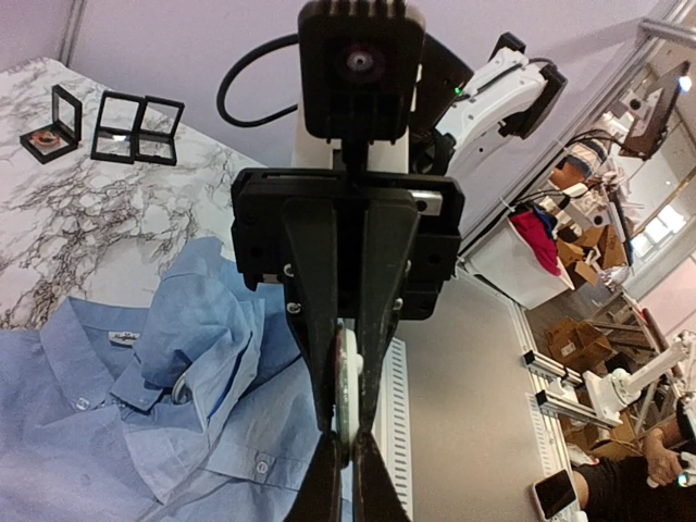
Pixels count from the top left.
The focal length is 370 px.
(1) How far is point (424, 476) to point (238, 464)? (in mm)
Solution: 263 millimeters.
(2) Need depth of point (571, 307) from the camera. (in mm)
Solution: 3563 millimeters.
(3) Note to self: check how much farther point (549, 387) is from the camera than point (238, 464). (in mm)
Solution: 469 millimeters.
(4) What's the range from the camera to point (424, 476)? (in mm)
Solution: 416 millimeters.
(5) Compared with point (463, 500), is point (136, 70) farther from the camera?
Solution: Yes.
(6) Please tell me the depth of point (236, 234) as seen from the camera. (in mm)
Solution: 154 millimeters.
